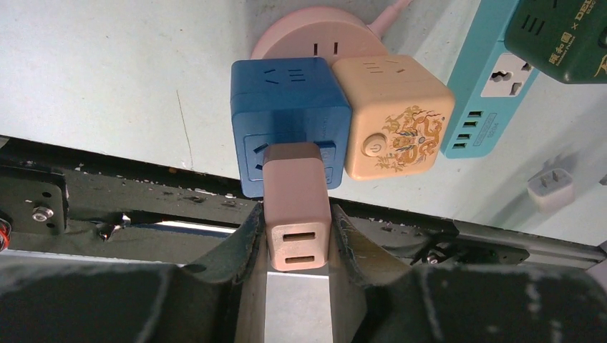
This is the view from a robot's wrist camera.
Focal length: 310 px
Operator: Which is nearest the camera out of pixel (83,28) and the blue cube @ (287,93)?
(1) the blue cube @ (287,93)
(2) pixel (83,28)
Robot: (1) the blue cube @ (287,93)
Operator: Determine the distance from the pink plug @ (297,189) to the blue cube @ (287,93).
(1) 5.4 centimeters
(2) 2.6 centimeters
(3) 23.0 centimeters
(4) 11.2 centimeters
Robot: (1) 5.4 centimeters
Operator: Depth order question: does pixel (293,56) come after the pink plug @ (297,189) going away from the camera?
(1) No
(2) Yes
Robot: (2) Yes
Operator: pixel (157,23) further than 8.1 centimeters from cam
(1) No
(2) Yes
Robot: (2) Yes
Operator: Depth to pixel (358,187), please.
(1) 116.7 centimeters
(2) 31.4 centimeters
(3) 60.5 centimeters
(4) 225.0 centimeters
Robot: (2) 31.4 centimeters
